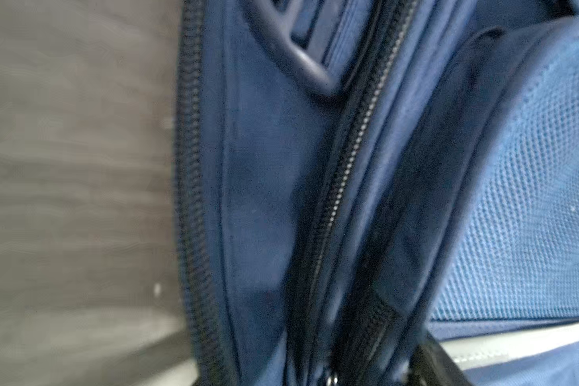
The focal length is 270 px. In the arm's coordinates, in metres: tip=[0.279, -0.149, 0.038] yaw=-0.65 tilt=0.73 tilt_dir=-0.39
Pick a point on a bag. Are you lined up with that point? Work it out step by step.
Bag: pixel (406, 315)
Going straight down, the gripper lands at: (322, 345)
Error right in the image ≈ 0.015 m
Error up in the image ≈ 0.018 m
Image right, in the arm's axes = (cos(yaw), sin(yaw)) = (cos(-0.65), sin(-0.65)) = (0.796, -0.605)
Image up, in the arm's axes = (-sin(yaw), cos(yaw)) = (0.605, 0.796)
Move = error right * image right + error up * image up = 0.015 * (0.796, -0.605) + 0.018 * (0.605, 0.796) = (0.023, 0.005) m
Goal = tip + move = (0.279, -0.149) + (0.023, 0.005) = (0.302, -0.144) m
Distance to move = sqrt(0.023^2 + 0.005^2) = 0.024 m
Lined up (within 0.02 m)? 0.024 >= 0.02, so no
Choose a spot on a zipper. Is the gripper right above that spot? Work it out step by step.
Zipper: pixel (226, 382)
Going straight down, the gripper lands at: (322, 345)
Error right in the image ≈ -0.033 m
Error up in the image ≈ 0.012 m (measured in the arm's xy plane; from this camera angle, the point appears below the landing spot)
Image right, in the arm's axes = (cos(yaw), sin(yaw)) = (cos(-0.65), sin(-0.65)) = (0.796, -0.605)
Image up, in the arm's axes = (-sin(yaw), cos(yaw)) = (0.605, 0.796)
Move = error right * image right + error up * image up = -0.033 * (0.796, -0.605) + 0.012 * (0.605, 0.796) = (-0.019, 0.030) m
Goal = tip + move = (0.279, -0.149) + (-0.019, 0.030) = (0.260, -0.119) m
Distance to move = sqrt((-0.019)^2 + 0.030^2) = 0.036 m
Lined up (within 0.02 m)? 0.036 >= 0.02, so no
